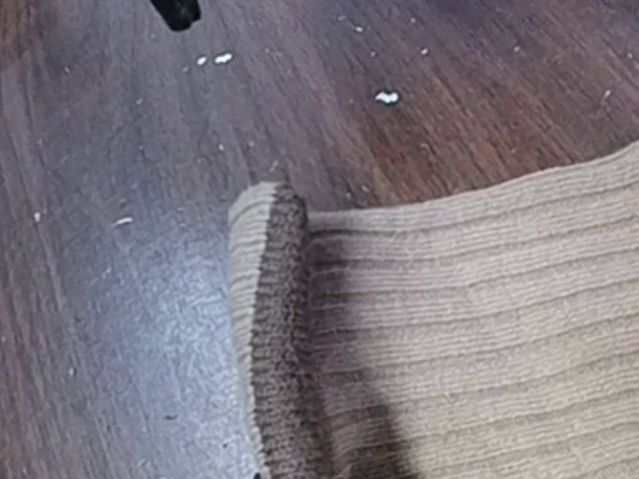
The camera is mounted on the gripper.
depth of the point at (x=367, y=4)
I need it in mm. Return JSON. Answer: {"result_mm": 144}
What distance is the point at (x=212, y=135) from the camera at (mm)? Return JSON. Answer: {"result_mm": 143}
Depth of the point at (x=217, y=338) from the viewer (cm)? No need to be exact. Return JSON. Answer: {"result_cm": 12}
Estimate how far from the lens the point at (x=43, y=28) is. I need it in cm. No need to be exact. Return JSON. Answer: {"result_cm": 19}
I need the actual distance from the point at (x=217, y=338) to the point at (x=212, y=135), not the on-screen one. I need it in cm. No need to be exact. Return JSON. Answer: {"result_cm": 5}
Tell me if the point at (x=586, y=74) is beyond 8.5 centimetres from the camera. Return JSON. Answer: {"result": true}
